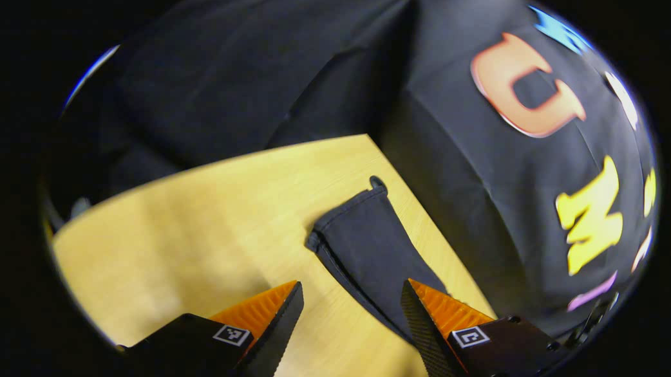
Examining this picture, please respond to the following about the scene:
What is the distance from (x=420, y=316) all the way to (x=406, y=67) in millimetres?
558

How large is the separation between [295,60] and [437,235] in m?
0.692

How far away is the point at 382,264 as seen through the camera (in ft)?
0.987

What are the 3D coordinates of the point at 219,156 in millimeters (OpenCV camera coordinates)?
(-419, -139, 655)

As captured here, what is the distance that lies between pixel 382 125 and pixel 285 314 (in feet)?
1.766

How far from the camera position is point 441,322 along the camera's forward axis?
0.071 m

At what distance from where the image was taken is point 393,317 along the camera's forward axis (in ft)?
0.802

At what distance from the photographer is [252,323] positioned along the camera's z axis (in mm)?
77

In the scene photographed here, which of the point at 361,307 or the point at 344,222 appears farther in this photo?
the point at 344,222

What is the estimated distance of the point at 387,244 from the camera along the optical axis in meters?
0.337

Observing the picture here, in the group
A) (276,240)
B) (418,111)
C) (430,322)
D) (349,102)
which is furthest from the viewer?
(349,102)

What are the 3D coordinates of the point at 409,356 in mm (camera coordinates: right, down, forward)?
(110, 311, 210)

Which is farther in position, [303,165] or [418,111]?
[418,111]

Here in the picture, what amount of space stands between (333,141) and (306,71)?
0.288 meters

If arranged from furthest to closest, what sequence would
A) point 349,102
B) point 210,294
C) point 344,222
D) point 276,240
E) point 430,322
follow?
1. point 349,102
2. point 344,222
3. point 276,240
4. point 210,294
5. point 430,322

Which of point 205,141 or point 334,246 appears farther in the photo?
point 205,141

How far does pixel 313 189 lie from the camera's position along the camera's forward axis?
0.322 metres

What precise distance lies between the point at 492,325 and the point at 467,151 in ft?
1.539

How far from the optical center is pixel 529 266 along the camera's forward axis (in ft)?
1.225

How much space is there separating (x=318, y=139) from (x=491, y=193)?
1.795 feet

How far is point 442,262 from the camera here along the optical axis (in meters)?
0.452

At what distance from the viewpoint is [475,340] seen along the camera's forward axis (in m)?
0.046

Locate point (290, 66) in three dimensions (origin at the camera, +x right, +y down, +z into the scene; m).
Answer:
(-0.139, -0.393, 0.480)
